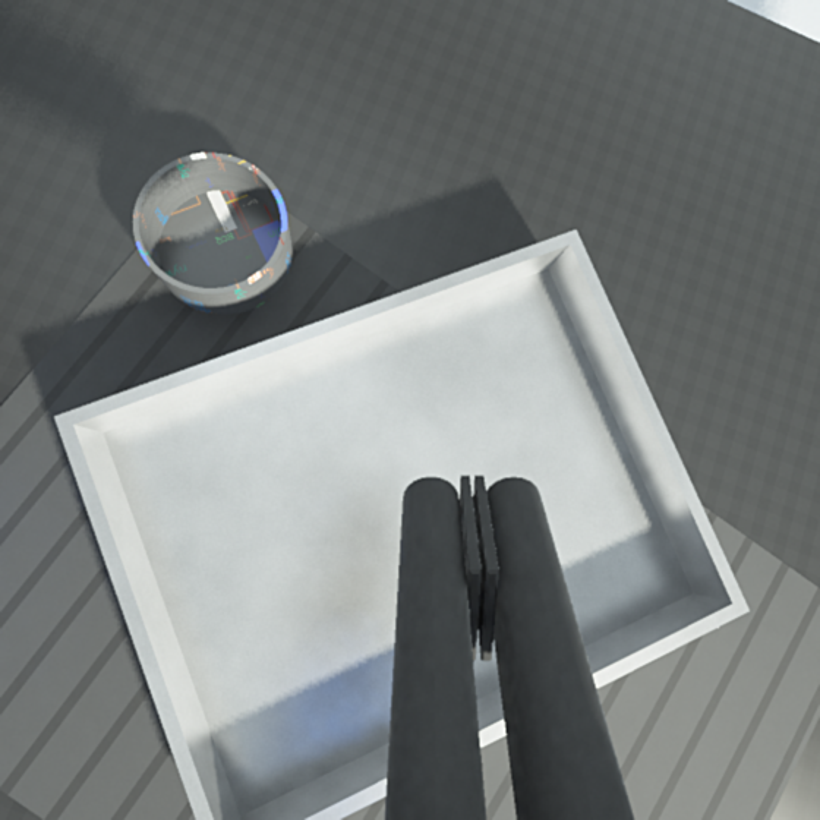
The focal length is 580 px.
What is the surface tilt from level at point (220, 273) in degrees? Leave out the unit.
0
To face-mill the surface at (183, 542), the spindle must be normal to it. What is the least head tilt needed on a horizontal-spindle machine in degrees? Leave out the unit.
90
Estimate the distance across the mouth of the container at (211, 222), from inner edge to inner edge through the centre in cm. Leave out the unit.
6.0
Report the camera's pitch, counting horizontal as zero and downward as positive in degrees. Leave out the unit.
79
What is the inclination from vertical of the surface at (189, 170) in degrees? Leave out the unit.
0
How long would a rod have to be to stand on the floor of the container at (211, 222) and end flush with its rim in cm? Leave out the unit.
2.8
